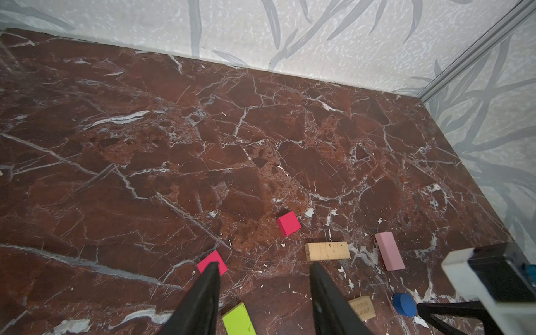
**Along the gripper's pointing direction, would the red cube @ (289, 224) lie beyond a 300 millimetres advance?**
No

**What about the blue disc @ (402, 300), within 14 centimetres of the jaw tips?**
No

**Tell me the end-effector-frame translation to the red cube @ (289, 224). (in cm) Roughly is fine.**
In the end effector's own frame, reaching the red cube @ (289, 224) takes a move of 4 centimetres to the right, 13 centimetres down and 18 centimetres forward.

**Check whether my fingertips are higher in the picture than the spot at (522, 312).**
Yes.

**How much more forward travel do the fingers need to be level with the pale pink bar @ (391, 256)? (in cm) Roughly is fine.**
Around 17 centimetres forward.

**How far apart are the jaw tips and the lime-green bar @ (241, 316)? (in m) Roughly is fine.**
Something like 0.19 metres.

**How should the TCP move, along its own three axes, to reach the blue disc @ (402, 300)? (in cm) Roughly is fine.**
The fingertips will meet the blue disc @ (402, 300) after a gripper-frame move of 22 centimetres to the right, 23 centimetres down and 12 centimetres forward.

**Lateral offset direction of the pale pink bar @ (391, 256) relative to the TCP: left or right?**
Right, as far as I can tell.

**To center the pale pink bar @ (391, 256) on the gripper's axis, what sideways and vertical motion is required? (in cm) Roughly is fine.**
Move the gripper 23 centimetres to the right and 20 centimetres down.

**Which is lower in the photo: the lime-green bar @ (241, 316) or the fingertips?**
The lime-green bar @ (241, 316) is lower in the photo.

